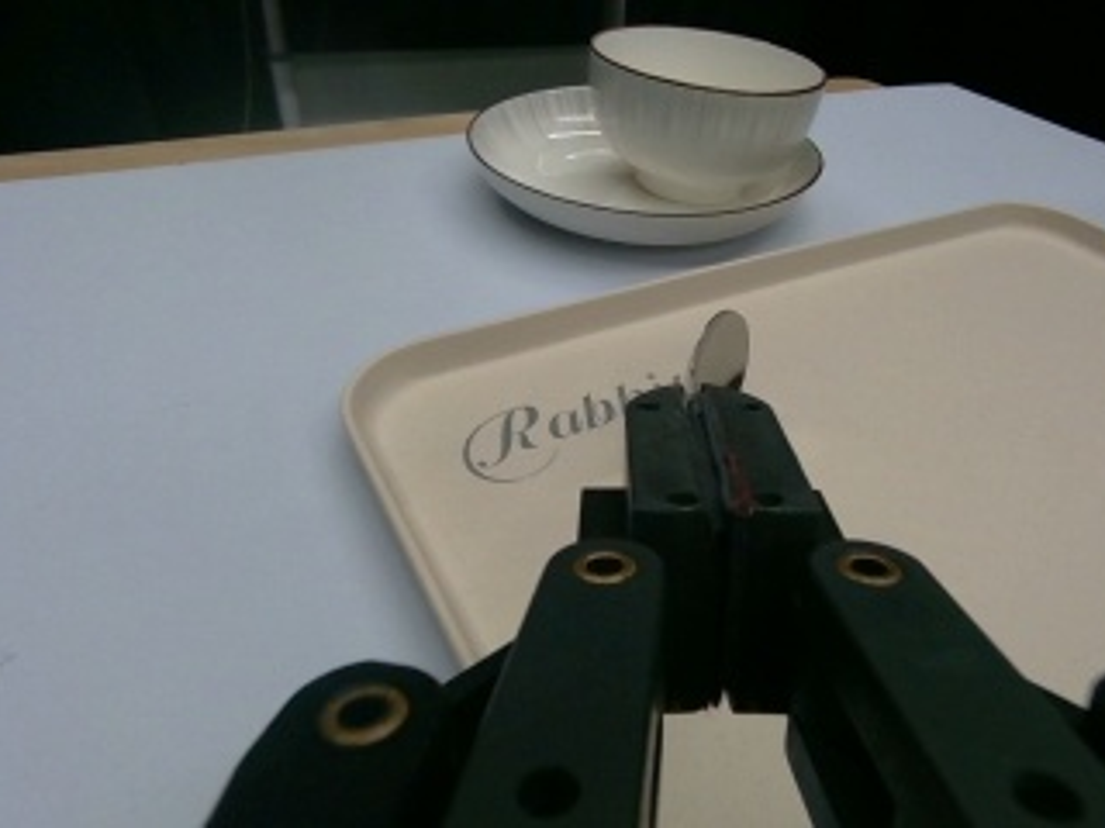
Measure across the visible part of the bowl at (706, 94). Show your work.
Physical size: about 9.9 cm
Edge pixels: (599, 115), (813, 115)
Size in pixels = 813 - 599 = 214 px
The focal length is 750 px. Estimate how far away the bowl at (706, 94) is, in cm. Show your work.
Distance = focal length * physical size / size in pixels = 750 * 9.9 / 214 = 34.7 cm
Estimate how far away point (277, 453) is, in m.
0.234
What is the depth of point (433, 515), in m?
0.215
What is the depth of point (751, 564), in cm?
8.0
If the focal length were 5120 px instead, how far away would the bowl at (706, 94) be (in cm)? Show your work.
Distance = focal length * physical size / size in pixels = 5120 * 9.9 / 214 = 236.9 cm
